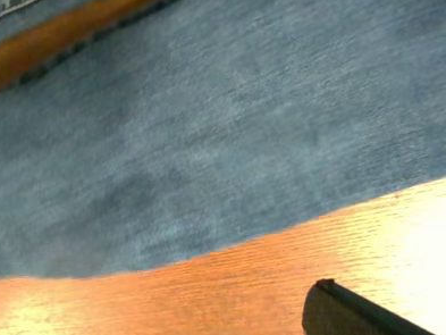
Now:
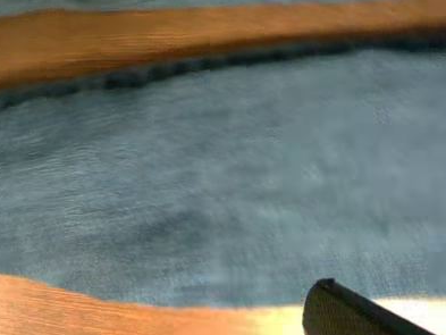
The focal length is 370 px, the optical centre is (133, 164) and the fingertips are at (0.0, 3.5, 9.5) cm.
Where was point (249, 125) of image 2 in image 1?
[152, 80]
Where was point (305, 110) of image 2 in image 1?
[196, 49]
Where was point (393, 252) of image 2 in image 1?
[329, 158]
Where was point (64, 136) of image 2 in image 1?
out of view
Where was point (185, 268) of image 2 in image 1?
[143, 229]
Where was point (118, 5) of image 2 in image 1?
[13, 29]
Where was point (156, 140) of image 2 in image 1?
[76, 118]
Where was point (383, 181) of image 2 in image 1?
[300, 91]
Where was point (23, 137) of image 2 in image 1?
out of view
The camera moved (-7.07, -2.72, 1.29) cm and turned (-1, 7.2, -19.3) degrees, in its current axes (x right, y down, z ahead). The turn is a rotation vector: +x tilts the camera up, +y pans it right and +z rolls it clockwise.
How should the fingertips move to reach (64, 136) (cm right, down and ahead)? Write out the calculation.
Same point in image 1: out of view, so can't triangulate
Depth ≈ 23.7 cm
Right of the camera = (x - centre x) · depth / focal length = (64 - 133) · 23.7 / 370 = -4.4 cm
Down from the camera = (y - centre y) · depth / focal length = (136 - 164) · 23.7 / 370 = -1.8 cm
From the fingertips = (right, down, depth) - fingertips = (-4.4, -1.8, 23.7) - (0.0, 3.5, 9.5) = (-4.4, -5.3, 14.2) cm
Would closing now pinch that exact spot? no
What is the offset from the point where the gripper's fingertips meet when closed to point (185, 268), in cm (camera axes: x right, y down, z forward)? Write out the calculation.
Same point in image 1: (143, 229)
Lens distortion: small
Corrected for the turn = (143, 229) rotated by (1, -7.2, 19.3) degrees = (76, 215)
Shift in x = 76 - 185 = -109 px
Pixels from centre = 76 - 133 = -57 px
Depth = (focal length · move right - pixels from centre · move ahead) / shift = (370 · (-7.07) - (-57) · 1.29) / (-109) = (-2615.9 - (-73.53)) / (-109) = -2542.37 / (-109) = 23.3 cm
Right of the camera = (x - centre x) · depth / focal length = (185 - 133) · 23.3 / 370 = 3.3 cm
Down from the camera = (y - centre y) · depth / focal length = (268 - 164) · 23.3 / 370 = 6.5 cm
From the fingertips = (right, down, depth) - fingertips = (3.3, 6.5, 23.3) - (0.0, 3.5, 9.5) = (3.3, 3.0, 13.8) cm
Would closing now pinch that exact spot? no
